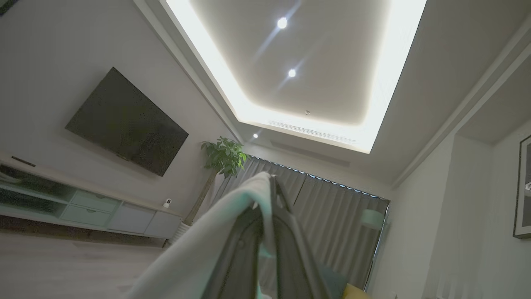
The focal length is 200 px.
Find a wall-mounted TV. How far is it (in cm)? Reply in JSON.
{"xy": [126, 122], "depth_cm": 220.5}
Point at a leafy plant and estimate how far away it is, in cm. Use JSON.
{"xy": [223, 155], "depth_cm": 346.4}
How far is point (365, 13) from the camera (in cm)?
149.0
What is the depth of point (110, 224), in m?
2.08
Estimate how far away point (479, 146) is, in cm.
154.6
